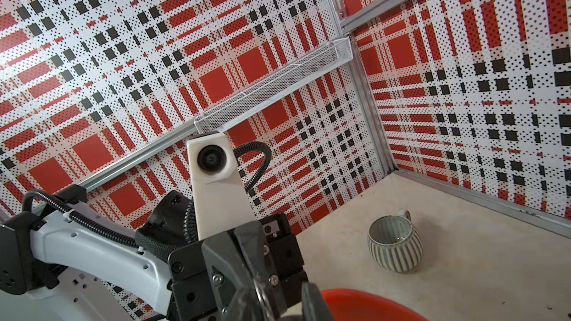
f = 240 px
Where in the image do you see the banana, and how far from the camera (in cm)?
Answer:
I can't spot any banana.
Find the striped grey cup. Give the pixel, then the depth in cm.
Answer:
(x=395, y=244), 44.7 centimeters
